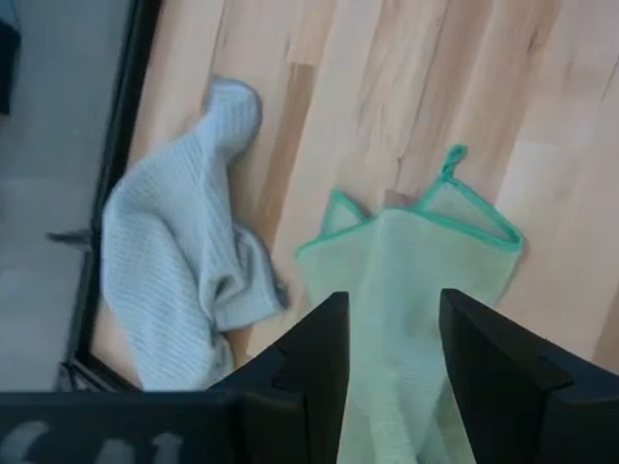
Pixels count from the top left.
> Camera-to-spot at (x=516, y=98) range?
274 millimeters
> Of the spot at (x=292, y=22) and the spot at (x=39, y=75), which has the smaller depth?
the spot at (x=292, y=22)
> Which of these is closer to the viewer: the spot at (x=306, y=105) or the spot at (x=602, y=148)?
the spot at (x=602, y=148)
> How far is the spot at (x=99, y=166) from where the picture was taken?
499 millimeters
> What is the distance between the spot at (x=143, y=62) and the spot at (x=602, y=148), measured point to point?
455 millimeters
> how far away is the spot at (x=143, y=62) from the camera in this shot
480 millimeters
